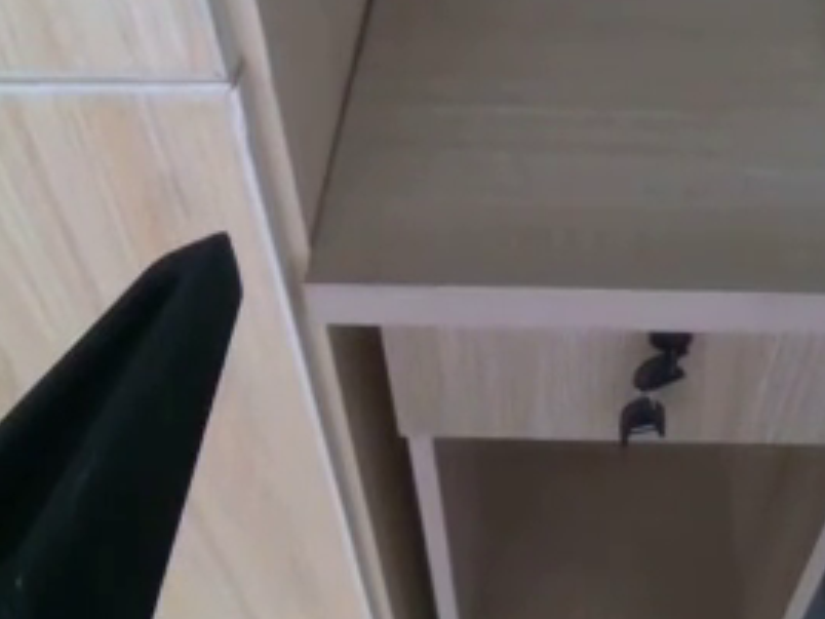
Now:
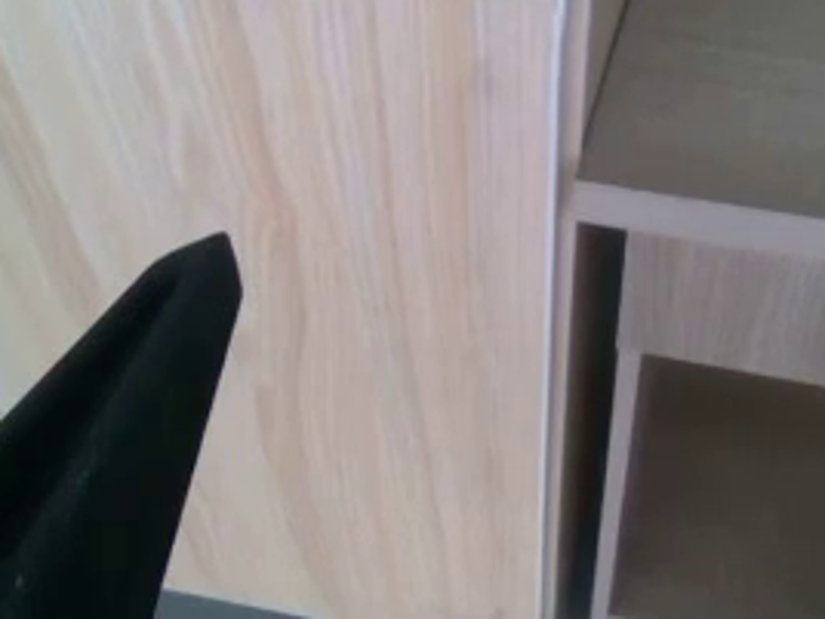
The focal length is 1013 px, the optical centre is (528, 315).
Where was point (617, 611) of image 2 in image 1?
out of view
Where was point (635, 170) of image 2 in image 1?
[375, 262]
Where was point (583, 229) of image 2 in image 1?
[335, 330]
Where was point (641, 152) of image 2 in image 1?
[384, 239]
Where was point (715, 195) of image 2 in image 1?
[460, 277]
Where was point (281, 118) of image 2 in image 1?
out of view
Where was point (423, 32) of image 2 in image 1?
[92, 154]
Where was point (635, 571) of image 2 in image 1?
out of view
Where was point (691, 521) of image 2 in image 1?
[540, 562]
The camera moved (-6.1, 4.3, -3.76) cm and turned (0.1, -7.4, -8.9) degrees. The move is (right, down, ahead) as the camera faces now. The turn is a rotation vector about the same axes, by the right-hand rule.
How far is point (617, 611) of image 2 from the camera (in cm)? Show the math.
In image 1: out of view, so can't triangulate
Estimated depth ~ 95.4 cm
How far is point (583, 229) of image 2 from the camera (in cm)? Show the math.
In image 1: (335, 330)
Lens distortion: small
With the camera's turn undone = (335, 330) rotated by (-0.1, 7.4, 8.9) degrees = (467, 312)
Disparity in x = 467 - 583 = -116 px
Pixels from centre = 467 - 528 = -61 px
Depth = (focal length * move right - pixels from centre * move ahead) / disparity = (1013 * (-6.1) - (-61) * (-3.76)) / (-116) = (-6179.3 - 229.36) / (-116) = -6408.66 / (-116) = 55.2 cm
